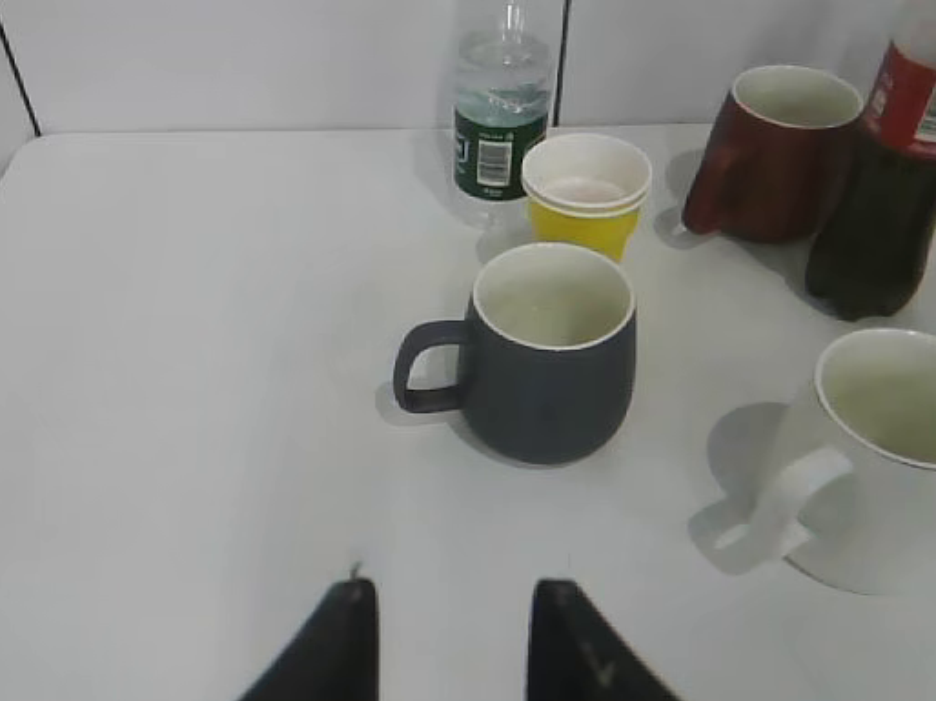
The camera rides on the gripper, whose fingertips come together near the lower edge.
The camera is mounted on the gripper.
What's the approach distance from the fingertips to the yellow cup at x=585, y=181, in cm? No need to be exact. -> Close to 44 cm.
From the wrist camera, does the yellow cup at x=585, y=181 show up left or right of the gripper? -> Hmm, right.
